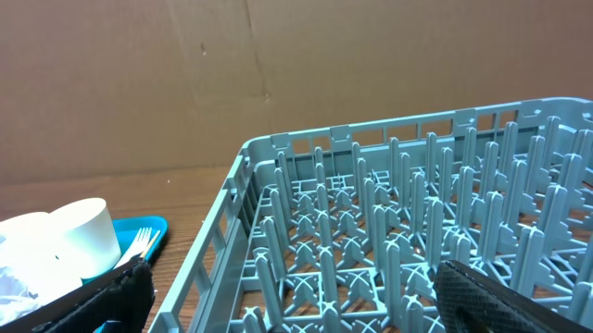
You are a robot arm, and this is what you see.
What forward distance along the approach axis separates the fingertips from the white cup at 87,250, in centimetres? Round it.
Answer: 21 centimetres.
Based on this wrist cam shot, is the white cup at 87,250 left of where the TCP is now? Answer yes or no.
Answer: Yes.
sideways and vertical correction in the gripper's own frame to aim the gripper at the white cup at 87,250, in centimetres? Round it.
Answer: Left: 25 centimetres and down: 17 centimetres.
